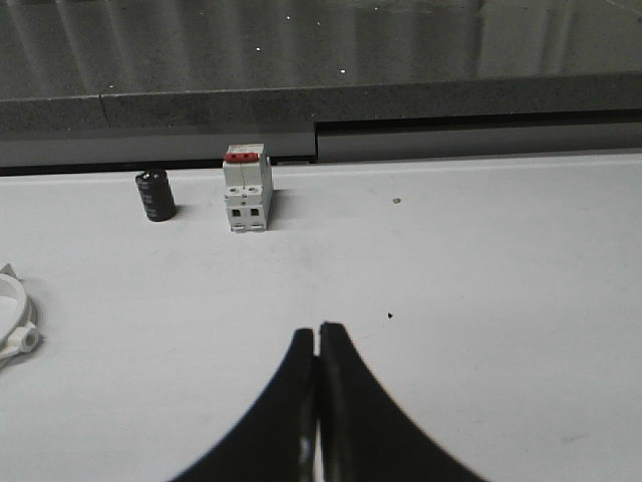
Prompt: What's the length of the vector from the spot at (x=46, y=284) to the spot at (x=82, y=208)?
(1) 12.3 cm (2) 8.3 cm
Response: 1

Prompt: distance from camera to the spot at (x=46, y=284)?
(1) 12.5 cm (2) 18.9 cm (3) 42.9 cm (4) 28.4 cm
Response: 3

Prompt: In this picture, how far from the camera is the spot at (x=498, y=455)?
(1) 8.2 cm (2) 4.4 cm (3) 15.1 cm (4) 27.7 cm
Response: 4

Prompt: which one closer to camera, the spot at (x=175, y=136) or the spot at (x=154, y=451)?
(1) the spot at (x=154, y=451) (2) the spot at (x=175, y=136)
Response: 1

Prompt: In the actual world, the spot at (x=32, y=181) is how far from the spot at (x=175, y=136)?
(1) 36.5 cm (2) 17.6 cm
Response: 2

Prompt: Need to know the nearer one: the spot at (x=32, y=181) or the spot at (x=231, y=296).
(1) the spot at (x=32, y=181) (2) the spot at (x=231, y=296)
Response: 2

Prompt: What's the 3D distance the spot at (x=498, y=455) to the spot at (x=231, y=296)?
(1) 78.0 cm (2) 33.8 cm (3) 22.3 cm (4) 51.4 cm
Response: 3

Prompt: Under 86 cm from the camera, the spot at (x=82, y=208)?
(1) No (2) Yes
Response: 2

